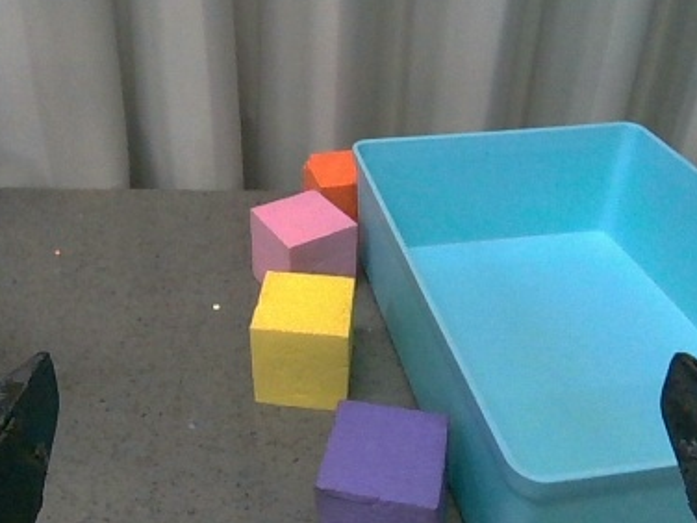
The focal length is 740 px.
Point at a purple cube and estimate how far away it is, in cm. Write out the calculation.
Location: (380, 481)
Edges: (316, 484), (446, 500)
Size in pixels = sqrt((446 - 316)^2 + (500 - 484)^2) = 131 px
Physical size ≈ 6.0 cm
Depth = focal length * physical size / size in pixels = 740 * 6.0 / 131 = 33.9 cm
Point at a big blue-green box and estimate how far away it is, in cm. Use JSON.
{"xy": [545, 264], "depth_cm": 59.9}
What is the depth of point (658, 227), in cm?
56.5
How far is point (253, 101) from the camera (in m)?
0.717
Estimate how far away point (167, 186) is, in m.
0.744
